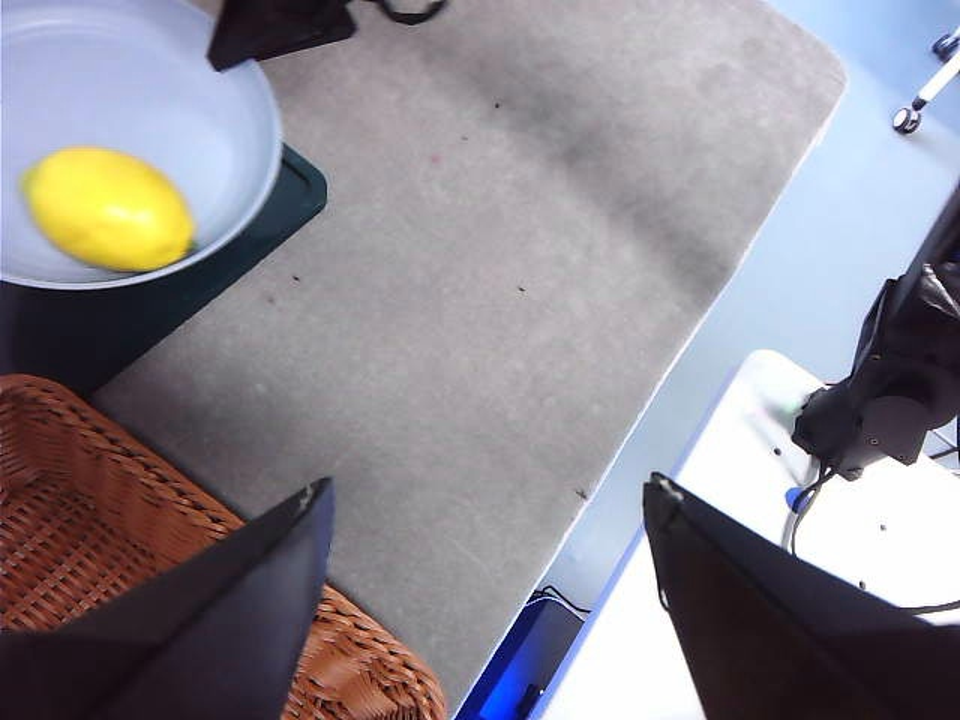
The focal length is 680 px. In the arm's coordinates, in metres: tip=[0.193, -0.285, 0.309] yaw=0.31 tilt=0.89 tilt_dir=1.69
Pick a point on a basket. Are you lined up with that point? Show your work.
Basket: pixel (105, 525)
Going straight down, the gripper lands at: (388, 648)
Error right in the image ~ -0.155 m
Error up in the image ~ 0.066 m
Image right, in the arm's axes = (cos(yaw), sin(yaw)) = (cos(0.31), sin(0.31)) = (0.952, 0.305)
Image up, in the arm's axes = (-sin(yaw), cos(yaw)) = (-0.305, 0.952)
Move = error right * image right + error up * image up = -0.155 * (0.952, 0.305) + 0.066 * (-0.305, 0.952) = (-0.168, 0.016) m
New position = tip + move = (0.193, -0.285) + (-0.168, 0.016) = (0.025, -0.269) m
Distance to move = sqrt((-0.168)**2 + 0.016**2) = 0.169 m
Lined up (within 0.02 m)? 0.169 >= 0.02, so no
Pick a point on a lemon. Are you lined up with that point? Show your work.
Lemon: pixel (110, 207)
Going straight down, the gripper lands at: (388, 648)
Error right in the image ~ -0.164 m
Error up in the image ~ 0.207 m
Image right, in the arm's axes = (cos(yaw), sin(yaw)) = (cos(0.31), sin(0.31)) = (0.952, 0.305)
Image up, in the arm's axes = (-sin(yaw), cos(yaw)) = (-0.305, 0.952)
Move = error right * image right + error up * image up = -0.164 * (0.952, 0.305) + 0.207 * (-0.305, 0.952) = (-0.219, 0.147) m
New position = tip + move = (0.193, -0.285) + (-0.219, 0.147) = (-0.026, -0.138) m
Distance to move = sqrt((-0.219)**2 + 0.147**2) = 0.264 m
Lined up (within 0.02 m)? 0.264 >= 0.02, so no
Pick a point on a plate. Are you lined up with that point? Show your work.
Plate: pixel (137, 90)
Going straight down, the gripper lands at: (388, 648)
Error right in the image ~ -0.174 m
Error up in the image ~ 0.303 m
Image right, in the arm's axes = (cos(yaw), sin(yaw)) = (cos(0.31), sin(0.31)) = (0.952, 0.305)
Image up, in the arm's axes = (-sin(yaw), cos(yaw)) = (-0.305, 0.952)
Move = error right * image right + error up * image up = -0.174 * (0.952, 0.305) + 0.303 * (-0.305, 0.952) = (-0.258, 0.235) m
New position = tip + move = (0.193, -0.285) + (-0.258, 0.235) = (-0.065, -0.050) m
Distance to move = sqrt((-0.258)**2 + 0.235**2) = 0.349 m
Lined up (within 0.02 m)? 0.349 >= 0.02, so no
